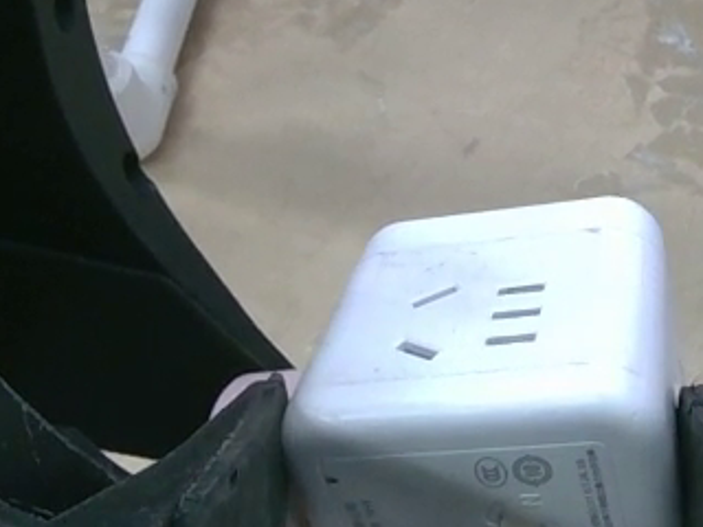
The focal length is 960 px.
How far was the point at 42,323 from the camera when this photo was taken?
18.6 cm

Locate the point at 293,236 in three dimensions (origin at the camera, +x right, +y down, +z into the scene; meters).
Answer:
(-0.023, -0.012, 0.418)

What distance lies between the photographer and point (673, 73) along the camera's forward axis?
406 millimetres

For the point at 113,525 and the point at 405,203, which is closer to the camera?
the point at 113,525

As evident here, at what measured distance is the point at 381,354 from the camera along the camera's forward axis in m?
0.144

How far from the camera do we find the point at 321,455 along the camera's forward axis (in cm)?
13.8

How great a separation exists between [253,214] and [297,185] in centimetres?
2.3

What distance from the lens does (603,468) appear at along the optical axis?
0.127 metres

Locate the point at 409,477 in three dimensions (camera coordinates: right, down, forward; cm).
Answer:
(0.9, 3.0, 13.6)

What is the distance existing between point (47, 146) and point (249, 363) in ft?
0.170

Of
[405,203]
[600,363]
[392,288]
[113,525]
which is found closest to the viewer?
[113,525]

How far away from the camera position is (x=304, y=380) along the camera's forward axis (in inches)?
5.78

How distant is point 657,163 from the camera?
0.382 m

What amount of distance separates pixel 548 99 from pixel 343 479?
1.021 ft

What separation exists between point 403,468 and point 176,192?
1.097 feet

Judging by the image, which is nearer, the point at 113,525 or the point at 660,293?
the point at 113,525

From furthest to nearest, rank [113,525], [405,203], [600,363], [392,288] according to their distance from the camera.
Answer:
[405,203] → [392,288] → [600,363] → [113,525]

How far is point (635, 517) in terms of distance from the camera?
129 mm

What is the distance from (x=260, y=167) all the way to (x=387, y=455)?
0.322 m

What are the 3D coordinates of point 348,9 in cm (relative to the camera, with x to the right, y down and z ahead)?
(0.0, -12.9, 48.8)

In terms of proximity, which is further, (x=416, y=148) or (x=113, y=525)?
(x=416, y=148)

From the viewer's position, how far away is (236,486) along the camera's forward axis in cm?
10.6
